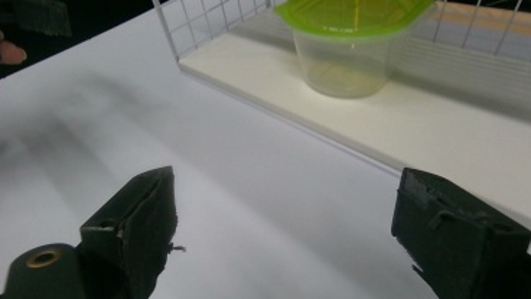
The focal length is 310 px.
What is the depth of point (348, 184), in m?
0.22
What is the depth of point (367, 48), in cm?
21.8
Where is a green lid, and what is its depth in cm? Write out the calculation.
Location: (338, 18)
Opposite edges: (283, 18), (416, 18)
Span in the image = 416 − 283 = 133 px
True span ≈ 9.1 cm
Depth = focal length × true span ÷ span in the image = 310 × 9.1 ÷ 133 = 21.2 cm
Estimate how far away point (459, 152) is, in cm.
20.4
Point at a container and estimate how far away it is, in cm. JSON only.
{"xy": [349, 32], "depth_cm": 20.7}
